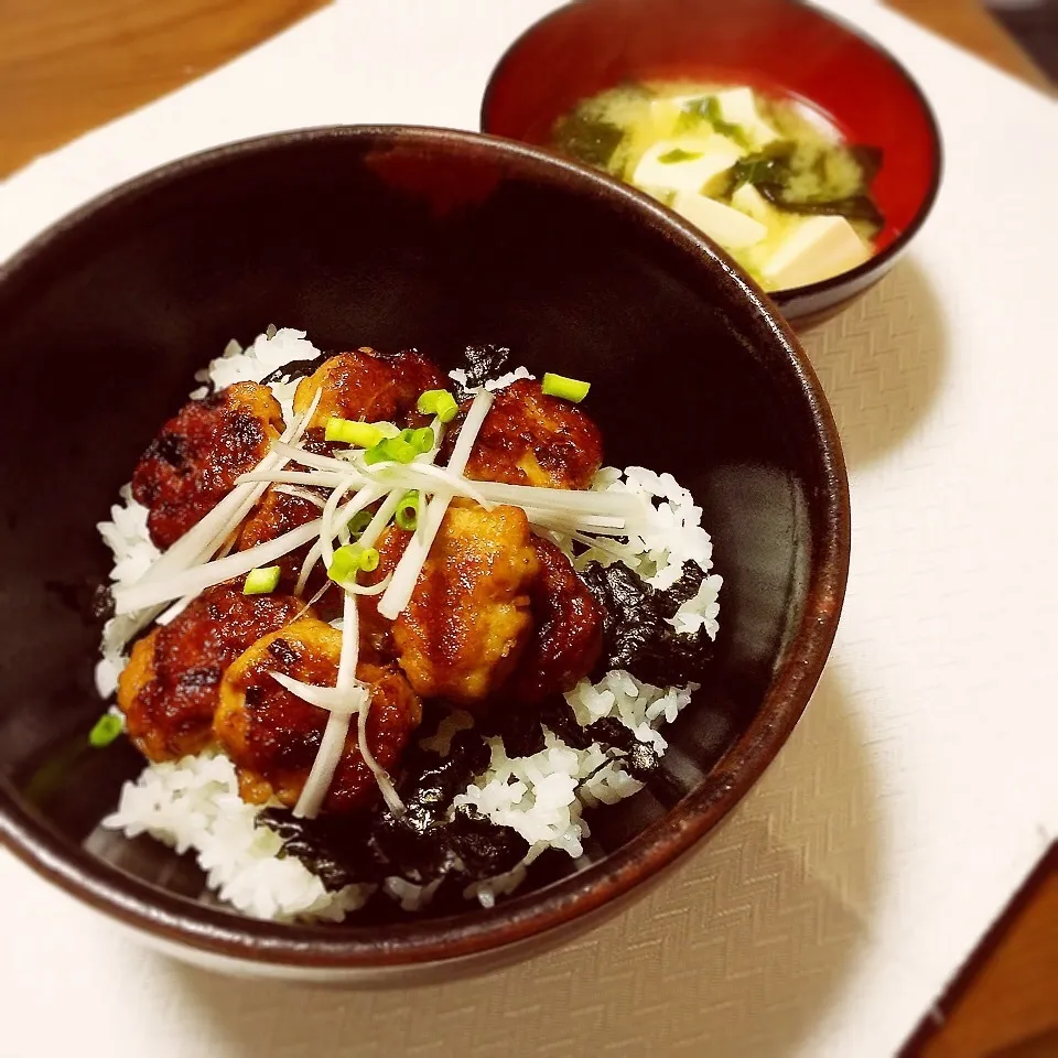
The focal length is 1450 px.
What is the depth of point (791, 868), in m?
0.283
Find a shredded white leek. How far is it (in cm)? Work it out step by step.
Pixel: (433, 515)
Opposite edges: (387, 616), (486, 393)
Size in pixels = sqrt((486 - 387)^2 + (616 - 393)^2) = 244 px
True size: about 4.3 cm
Depth = focal length * true size / size in pixels = 1450 * 4.3 / 244 = 25.6 cm
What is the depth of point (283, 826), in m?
0.252
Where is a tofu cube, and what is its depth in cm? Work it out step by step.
Pixel: (814, 252)
Opposite edges: (763, 272), (859, 236)
Size in pixels = sqrt((859 - 763)^2 + (272 - 236)^2) = 103 px
True size: about 2.5 cm
Depth = focal length * true size / size in pixels = 1450 * 2.5 / 103 = 35.2 cm
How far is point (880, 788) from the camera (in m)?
0.294
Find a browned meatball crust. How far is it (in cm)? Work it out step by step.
Pixel: (300, 726)
Opposite edges: (220, 700), (408, 740)
Size in pixels = sqrt((408 - 220)^2 + (740 - 700)^2) = 192 px
True size: about 3.3 cm
Depth = focal length * true size / size in pixels = 1450 * 3.3 / 192 = 24.9 cm
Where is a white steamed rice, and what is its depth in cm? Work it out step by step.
Pixel: (506, 781)
Opposite edges: (105, 821), (713, 623)
Size in pixels = sqrt((713 - 105)^2 + (821 - 623)^2) = 639 px
True size: about 11.7 cm
Depth = focal length * true size / size in pixels = 1450 * 11.7 / 639 = 26.5 cm
